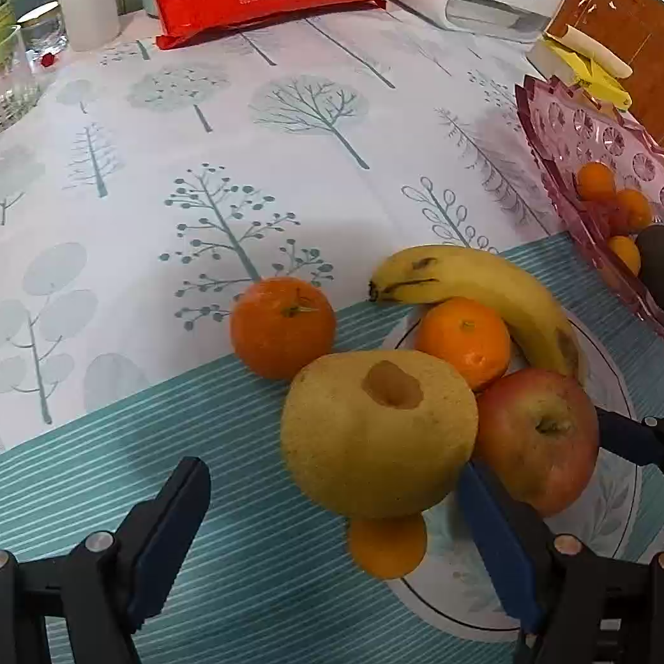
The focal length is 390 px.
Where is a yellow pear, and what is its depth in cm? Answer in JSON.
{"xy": [379, 429], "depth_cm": 11.7}
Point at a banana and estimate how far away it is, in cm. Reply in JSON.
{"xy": [418, 273], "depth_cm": 18.3}
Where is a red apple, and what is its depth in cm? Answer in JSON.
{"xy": [539, 420], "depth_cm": 13.5}
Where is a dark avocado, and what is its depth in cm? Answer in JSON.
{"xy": [656, 250], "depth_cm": 21.1}
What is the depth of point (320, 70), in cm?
27.5
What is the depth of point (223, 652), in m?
0.135
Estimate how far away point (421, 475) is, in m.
0.119
